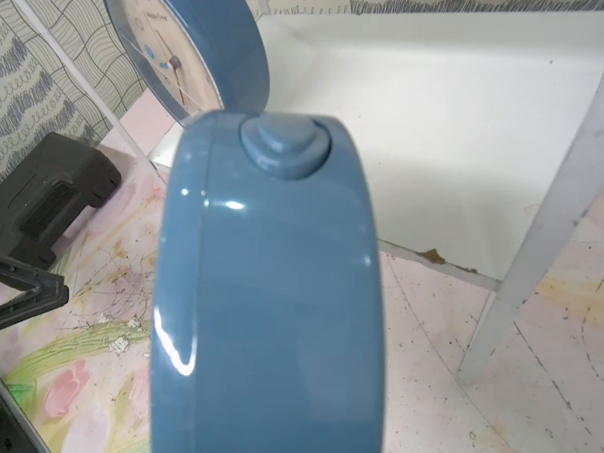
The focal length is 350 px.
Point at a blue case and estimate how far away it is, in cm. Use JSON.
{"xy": [267, 314], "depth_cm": 5.6}
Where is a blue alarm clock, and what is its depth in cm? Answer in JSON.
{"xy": [177, 10], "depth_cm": 18.1}
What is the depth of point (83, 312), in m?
0.477
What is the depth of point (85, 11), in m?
0.635
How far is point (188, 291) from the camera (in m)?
0.056
